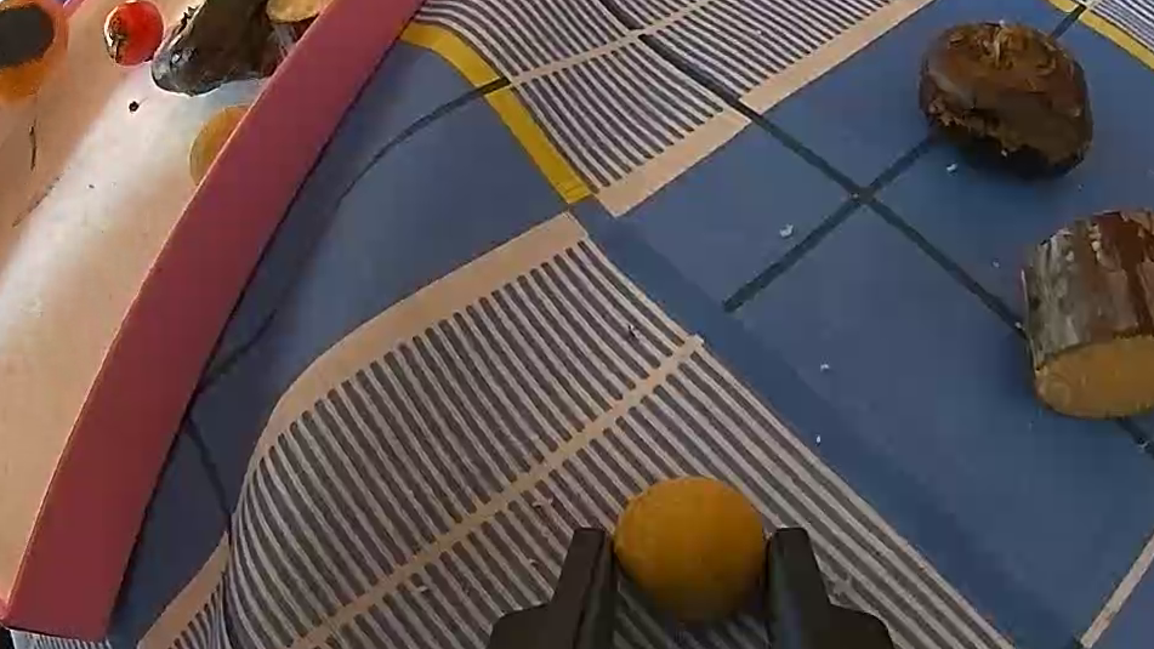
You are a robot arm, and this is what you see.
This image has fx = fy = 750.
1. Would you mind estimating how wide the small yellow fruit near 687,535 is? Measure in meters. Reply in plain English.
I'd put it at 0.022 metres.
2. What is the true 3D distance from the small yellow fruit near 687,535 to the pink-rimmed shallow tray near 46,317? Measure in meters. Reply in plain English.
They're about 0.207 metres apart.
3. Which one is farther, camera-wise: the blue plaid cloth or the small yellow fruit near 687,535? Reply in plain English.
The blue plaid cloth is further.
